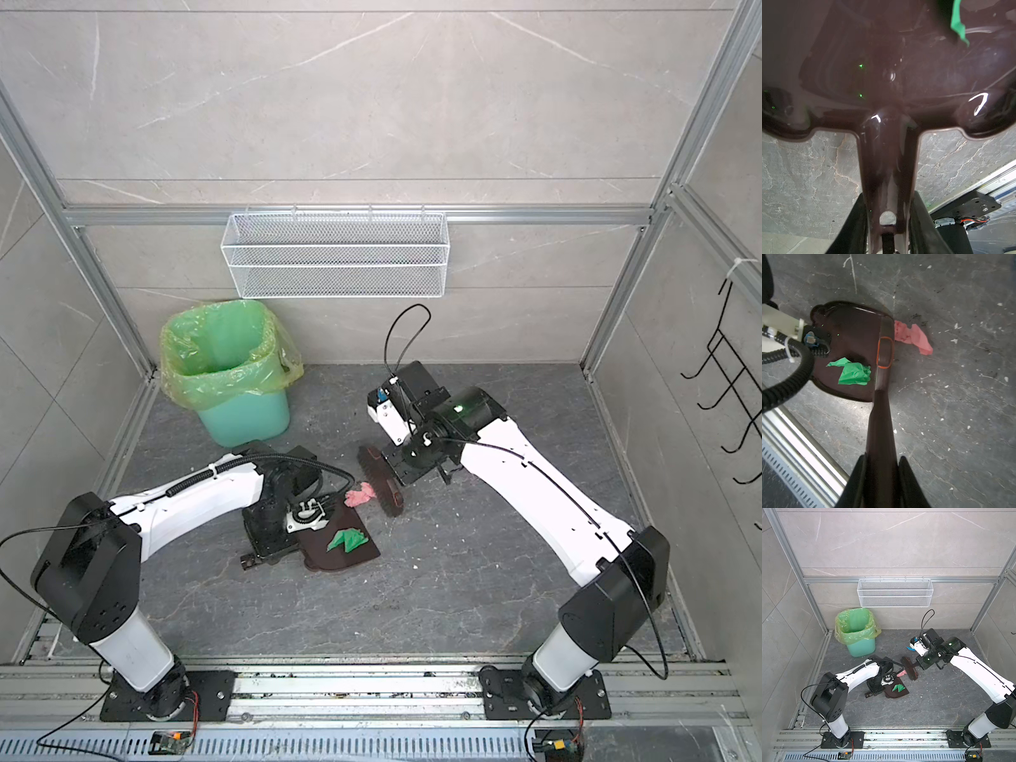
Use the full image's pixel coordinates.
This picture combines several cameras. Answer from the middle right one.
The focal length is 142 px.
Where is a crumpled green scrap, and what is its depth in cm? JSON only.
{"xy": [855, 372], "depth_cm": 26.6}
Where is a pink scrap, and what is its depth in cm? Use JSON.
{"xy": [912, 336], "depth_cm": 27.4}
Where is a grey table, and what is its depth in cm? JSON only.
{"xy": [985, 408], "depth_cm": 26.5}
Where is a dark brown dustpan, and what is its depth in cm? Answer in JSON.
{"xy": [850, 324], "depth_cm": 28.0}
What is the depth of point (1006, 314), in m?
0.245
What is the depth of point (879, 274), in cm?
27.4
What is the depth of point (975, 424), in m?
0.271
